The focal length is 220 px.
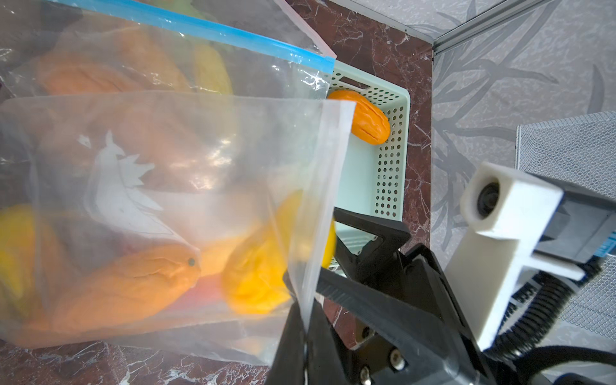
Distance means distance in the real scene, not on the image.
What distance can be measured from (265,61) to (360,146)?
1.058ft

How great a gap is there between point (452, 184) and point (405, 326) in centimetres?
68.6

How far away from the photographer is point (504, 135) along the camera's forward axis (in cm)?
53.8

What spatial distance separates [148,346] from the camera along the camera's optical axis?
31.0cm

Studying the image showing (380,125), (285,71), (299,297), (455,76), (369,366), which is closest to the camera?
(299,297)

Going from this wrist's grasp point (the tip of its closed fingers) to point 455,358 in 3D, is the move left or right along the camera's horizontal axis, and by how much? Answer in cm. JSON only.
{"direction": "right", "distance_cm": 6.1}

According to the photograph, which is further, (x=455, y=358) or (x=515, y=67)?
(x=515, y=67)

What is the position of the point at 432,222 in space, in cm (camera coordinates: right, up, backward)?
(41.3, -9.2, -70.5)

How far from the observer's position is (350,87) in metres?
0.41

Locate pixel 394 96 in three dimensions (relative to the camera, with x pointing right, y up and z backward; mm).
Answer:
(179, 182, -437)

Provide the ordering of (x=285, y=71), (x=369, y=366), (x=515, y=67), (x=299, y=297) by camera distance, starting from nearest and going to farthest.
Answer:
1. (x=299, y=297)
2. (x=369, y=366)
3. (x=285, y=71)
4. (x=515, y=67)

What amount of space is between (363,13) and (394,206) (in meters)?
0.41

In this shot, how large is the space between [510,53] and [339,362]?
753 millimetres

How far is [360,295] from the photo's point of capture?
0.10 meters

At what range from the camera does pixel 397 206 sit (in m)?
0.44

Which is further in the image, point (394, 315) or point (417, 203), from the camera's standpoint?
point (417, 203)

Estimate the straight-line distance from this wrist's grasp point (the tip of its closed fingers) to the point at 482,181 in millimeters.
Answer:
110

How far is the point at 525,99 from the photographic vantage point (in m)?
0.50

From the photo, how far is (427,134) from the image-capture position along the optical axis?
611 millimetres

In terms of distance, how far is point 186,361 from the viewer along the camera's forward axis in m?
0.34

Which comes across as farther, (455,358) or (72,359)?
(72,359)

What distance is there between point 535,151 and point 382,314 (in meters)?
0.56

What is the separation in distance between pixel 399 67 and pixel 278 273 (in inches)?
22.96

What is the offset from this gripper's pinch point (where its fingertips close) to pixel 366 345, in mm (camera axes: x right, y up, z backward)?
(33, -27, -22)

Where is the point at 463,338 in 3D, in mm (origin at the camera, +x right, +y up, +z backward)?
(76, -66, -103)

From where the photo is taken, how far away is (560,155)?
431 millimetres

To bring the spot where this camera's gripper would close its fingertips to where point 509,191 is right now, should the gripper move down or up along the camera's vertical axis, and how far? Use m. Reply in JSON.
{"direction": "up", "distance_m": 0.051}
